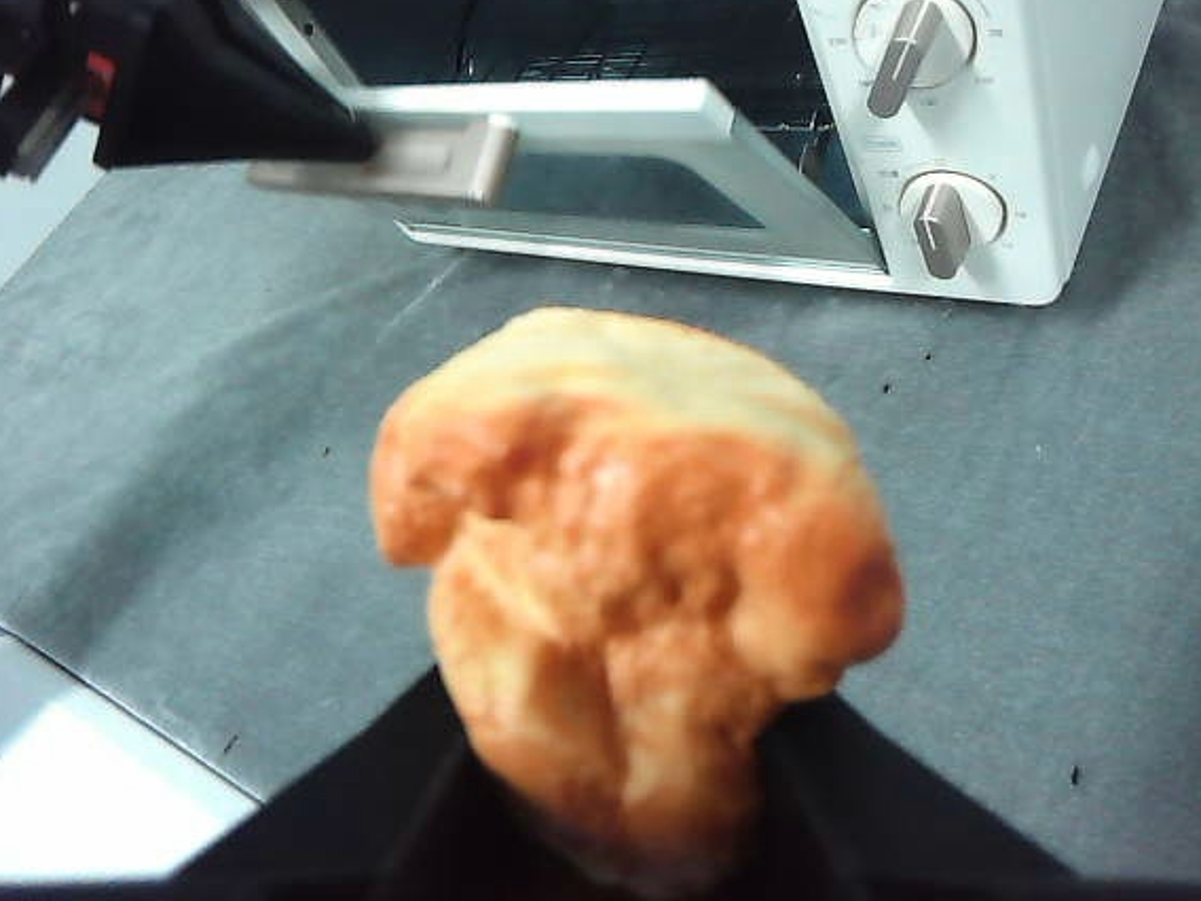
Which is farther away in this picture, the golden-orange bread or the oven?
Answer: the oven
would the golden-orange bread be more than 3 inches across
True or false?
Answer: false
